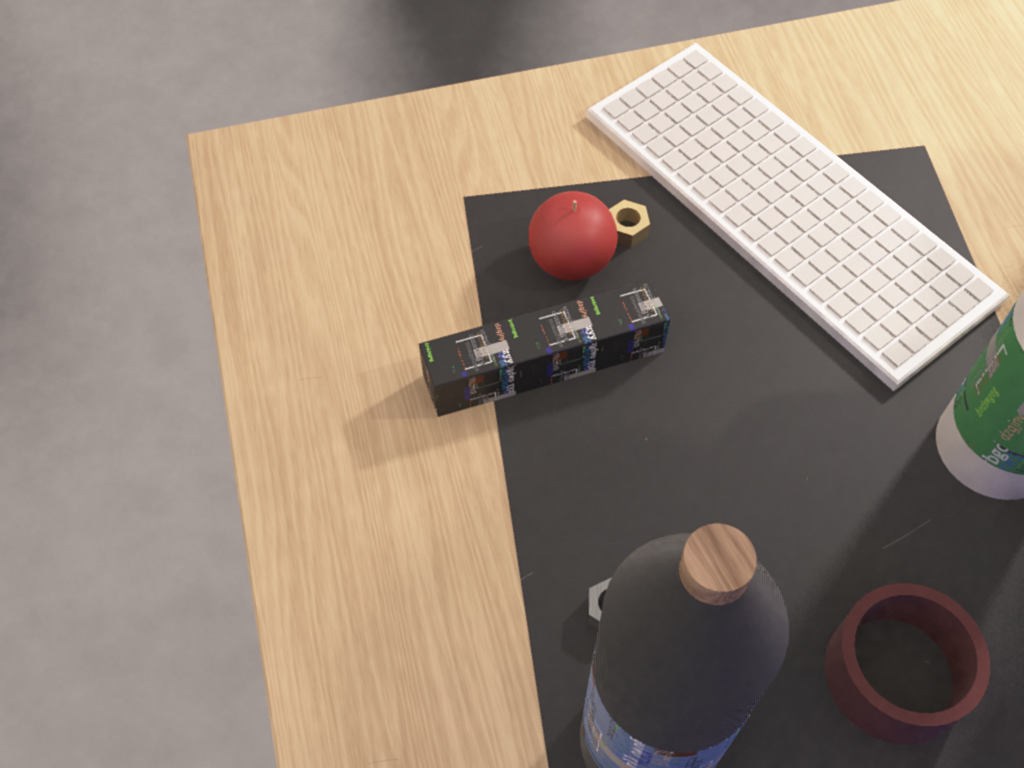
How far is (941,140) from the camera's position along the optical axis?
100.0 cm

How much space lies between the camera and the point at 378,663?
2.523 feet

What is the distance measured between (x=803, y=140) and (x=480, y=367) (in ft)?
1.197

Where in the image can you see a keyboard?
(799, 214)

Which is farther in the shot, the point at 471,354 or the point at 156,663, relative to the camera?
the point at 156,663

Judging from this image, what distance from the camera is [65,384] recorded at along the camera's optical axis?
1.656 meters

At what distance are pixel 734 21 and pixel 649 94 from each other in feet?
3.680

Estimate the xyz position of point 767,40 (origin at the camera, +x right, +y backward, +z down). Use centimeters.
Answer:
(23.7, -106.3, -31.8)

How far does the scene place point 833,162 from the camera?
96.9 cm

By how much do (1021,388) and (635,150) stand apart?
0.390m

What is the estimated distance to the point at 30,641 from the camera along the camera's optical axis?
4.800 ft

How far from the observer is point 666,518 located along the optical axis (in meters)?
0.820

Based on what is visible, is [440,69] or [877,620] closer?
[877,620]

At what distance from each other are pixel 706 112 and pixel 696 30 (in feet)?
3.606

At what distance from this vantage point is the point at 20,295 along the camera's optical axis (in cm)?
173.5

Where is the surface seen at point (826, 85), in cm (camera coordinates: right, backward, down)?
(28.3, -103.4, -26.9)

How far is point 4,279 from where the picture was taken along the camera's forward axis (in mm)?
1751

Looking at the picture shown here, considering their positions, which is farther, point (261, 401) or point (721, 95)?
point (721, 95)
